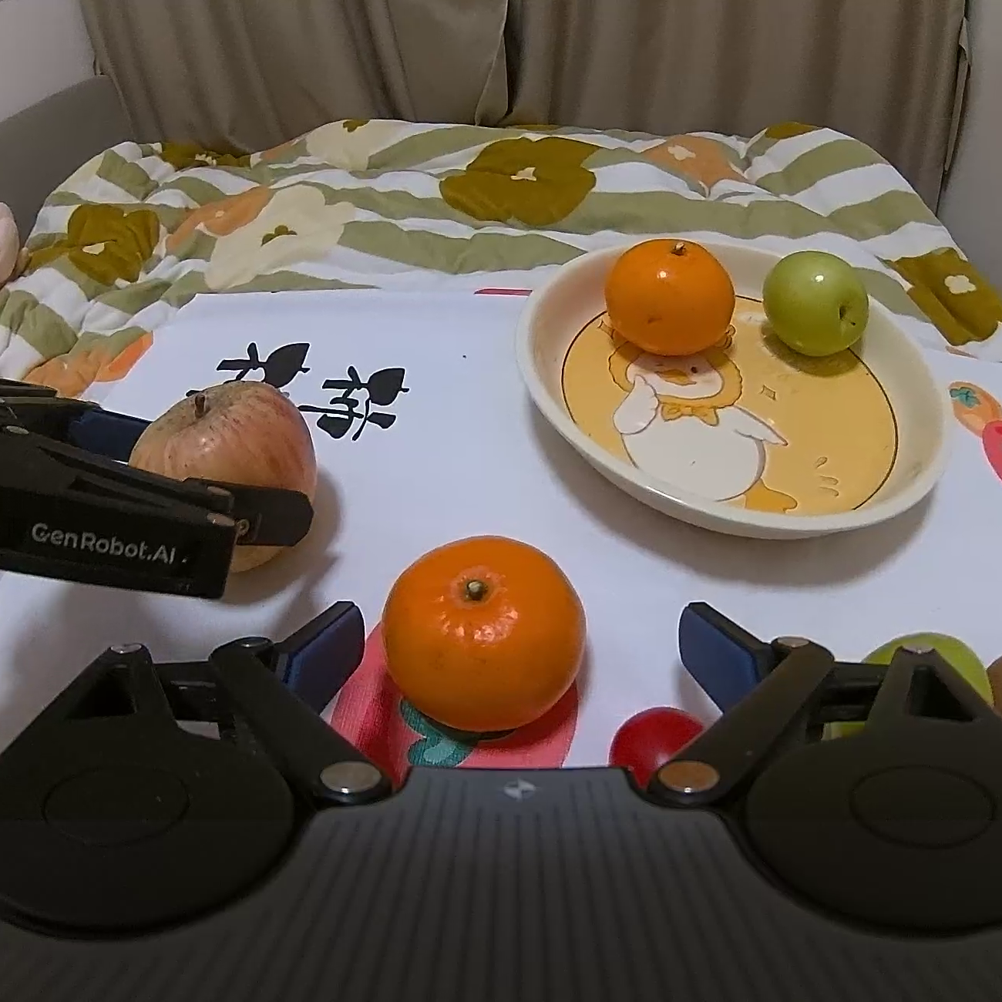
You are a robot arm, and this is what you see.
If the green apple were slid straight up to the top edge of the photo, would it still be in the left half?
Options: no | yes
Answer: no
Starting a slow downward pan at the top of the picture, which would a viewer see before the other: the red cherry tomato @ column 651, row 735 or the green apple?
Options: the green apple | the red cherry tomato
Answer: the green apple
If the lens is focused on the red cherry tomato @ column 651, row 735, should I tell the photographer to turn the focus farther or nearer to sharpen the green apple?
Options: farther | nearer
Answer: farther
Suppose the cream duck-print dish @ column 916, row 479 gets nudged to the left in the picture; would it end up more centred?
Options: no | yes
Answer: yes
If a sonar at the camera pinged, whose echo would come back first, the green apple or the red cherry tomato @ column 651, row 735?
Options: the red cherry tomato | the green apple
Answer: the red cherry tomato
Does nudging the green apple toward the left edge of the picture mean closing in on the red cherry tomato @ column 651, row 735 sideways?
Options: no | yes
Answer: yes
